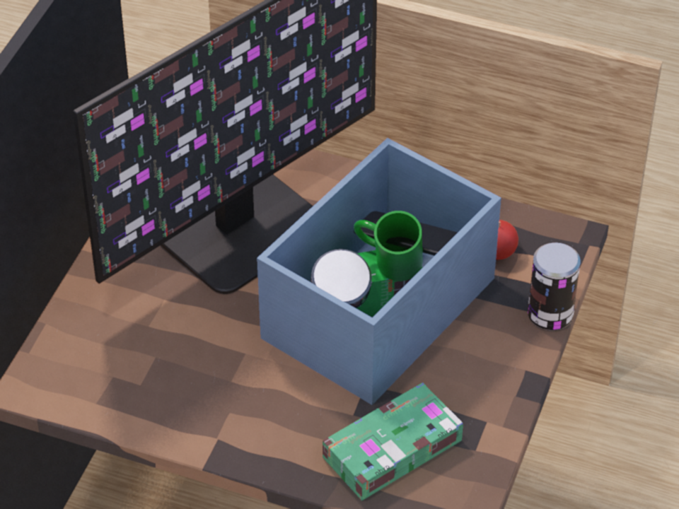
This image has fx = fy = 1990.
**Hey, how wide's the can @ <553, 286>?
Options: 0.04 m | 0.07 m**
0.07 m

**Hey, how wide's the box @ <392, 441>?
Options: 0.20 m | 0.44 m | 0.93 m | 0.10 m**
0.10 m

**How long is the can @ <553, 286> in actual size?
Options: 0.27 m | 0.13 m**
0.13 m

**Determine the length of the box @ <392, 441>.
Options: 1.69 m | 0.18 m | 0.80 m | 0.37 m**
0.18 m

